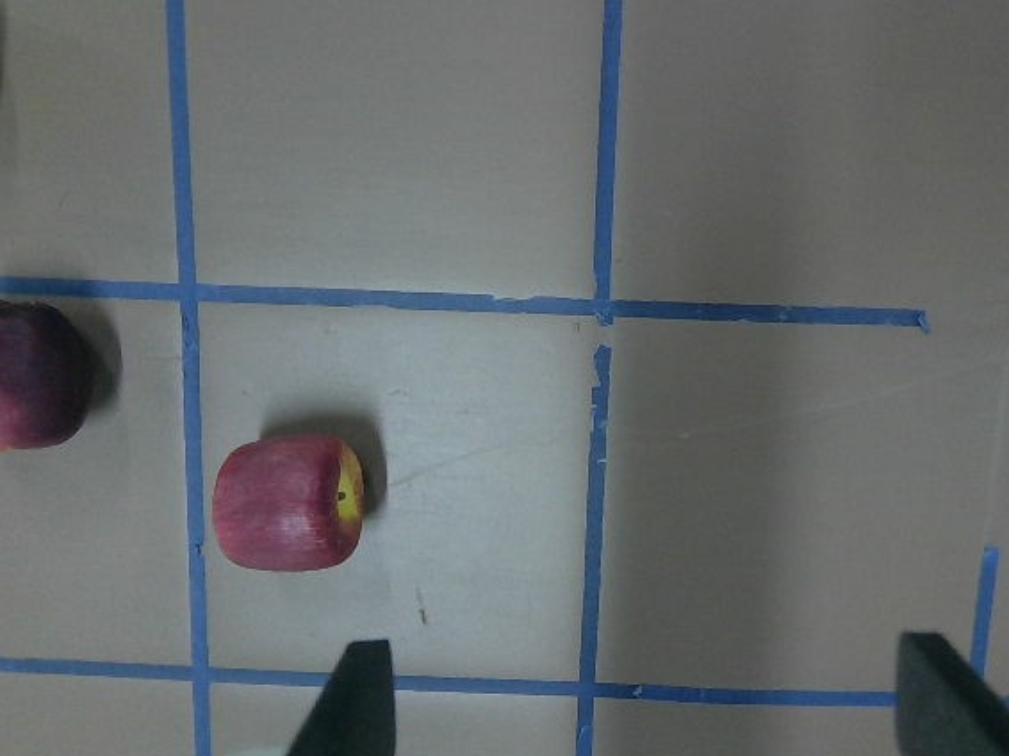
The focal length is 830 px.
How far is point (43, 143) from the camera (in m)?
0.467
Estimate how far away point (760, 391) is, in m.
0.485
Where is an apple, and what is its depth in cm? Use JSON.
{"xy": [287, 493], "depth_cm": 43.5}
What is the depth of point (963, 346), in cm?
47.9
